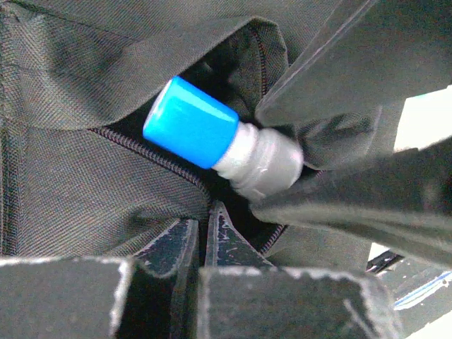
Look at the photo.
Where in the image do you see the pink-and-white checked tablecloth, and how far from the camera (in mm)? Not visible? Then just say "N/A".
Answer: N/A
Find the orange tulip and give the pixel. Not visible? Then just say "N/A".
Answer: N/A
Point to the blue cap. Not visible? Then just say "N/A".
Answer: (219, 138)
